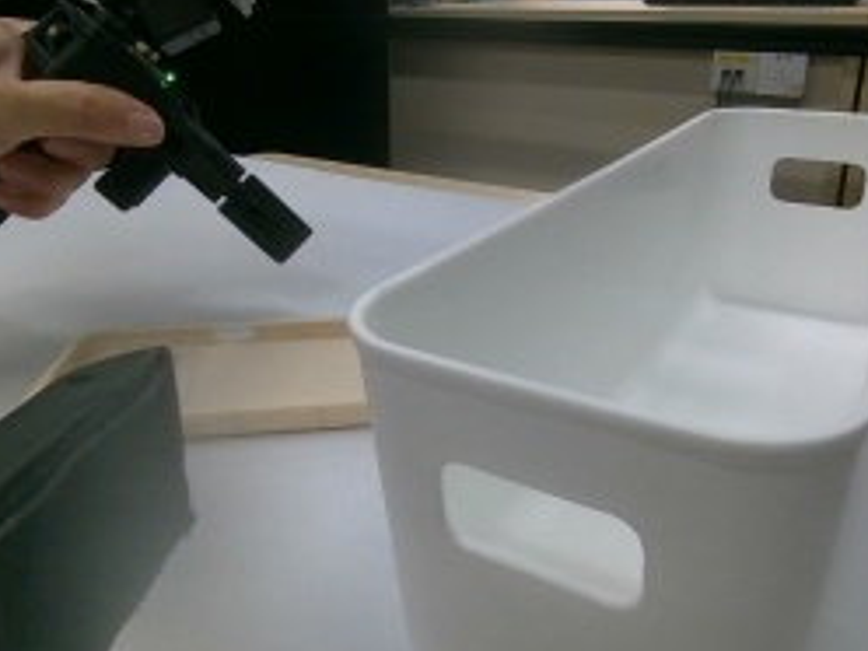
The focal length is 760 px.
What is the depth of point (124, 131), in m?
0.303
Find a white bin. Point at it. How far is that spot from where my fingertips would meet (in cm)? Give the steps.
Where the fingertips would meet: pixel (542, 365), depth ≈ 11.2 cm
White bin: pixel (624, 362), depth ≈ 30.2 cm
Ahead = object depth - fingertip depth = 30.2 - 11.2 = 19.0 cm
Right of the fingertips ≈ 4.8 cm
Down from the fingertips ≈ 1.0 cm
Straight-line distance = √(ahead² + right² + down²) = √(19.0² + 4.8² + 1.0²) = 19.6 cm
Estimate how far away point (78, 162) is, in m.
0.323
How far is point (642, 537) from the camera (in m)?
0.124
